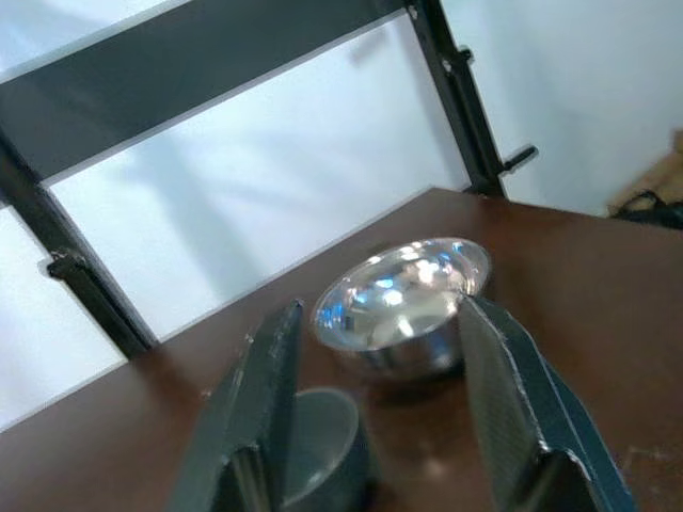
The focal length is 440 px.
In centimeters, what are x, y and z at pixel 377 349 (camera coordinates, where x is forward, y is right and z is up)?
(30.9, 2.2, -6.8)

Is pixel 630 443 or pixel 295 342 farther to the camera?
pixel 630 443

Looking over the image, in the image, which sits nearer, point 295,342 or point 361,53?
point 295,342

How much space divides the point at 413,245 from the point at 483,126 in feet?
2.069

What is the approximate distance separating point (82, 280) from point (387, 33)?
2.852 ft

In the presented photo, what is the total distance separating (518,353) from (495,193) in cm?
99.2

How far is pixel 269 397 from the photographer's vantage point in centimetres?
7.4

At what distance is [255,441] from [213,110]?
1011 millimetres

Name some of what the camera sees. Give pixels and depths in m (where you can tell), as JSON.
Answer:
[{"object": "cup", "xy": [321, 449]}, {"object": "bowl", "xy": [404, 304], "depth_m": 0.409}]

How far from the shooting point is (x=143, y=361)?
708 millimetres

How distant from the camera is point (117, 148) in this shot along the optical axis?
35.64 inches

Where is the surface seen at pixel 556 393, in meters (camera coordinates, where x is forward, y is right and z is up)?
(0.073, 0.036, -0.024)

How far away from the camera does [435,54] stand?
3.013 ft

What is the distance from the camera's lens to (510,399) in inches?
2.92

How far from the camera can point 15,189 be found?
2.447 feet

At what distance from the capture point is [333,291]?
1.383ft

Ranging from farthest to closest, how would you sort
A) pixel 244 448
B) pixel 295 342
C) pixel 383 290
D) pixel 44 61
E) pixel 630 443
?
pixel 44 61, pixel 383 290, pixel 630 443, pixel 295 342, pixel 244 448

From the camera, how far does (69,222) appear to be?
32.64 inches
